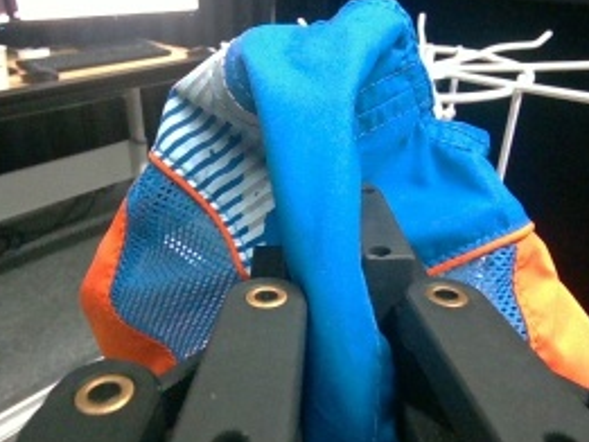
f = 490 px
In this picture, how far from the camera is the point at (540, 107)?
(1) 2.257 m
(2) 1.214 m
(3) 0.653 m
(4) 4.198 m
=> 2
Is the point at (350, 260) farther from the camera than the point at (25, 12), or is it the other way around?
(1) the point at (350, 260)
(2) the point at (25, 12)
=> 2
Work out how far the point at (32, 330) is from the camera's viewpoint.
(1) 0.853 m
(2) 0.288 m
(3) 0.496 m
(4) 1.468 m
=> 4
depth check: the point at (93, 89) vs the point at (147, 283), which is farther
(1) the point at (147, 283)
(2) the point at (93, 89)
=> 2
the depth at the point at (418, 307)?
(1) 0.022 m
(2) 0.072 m
(3) 0.040 m
(4) 0.132 m
=> 2
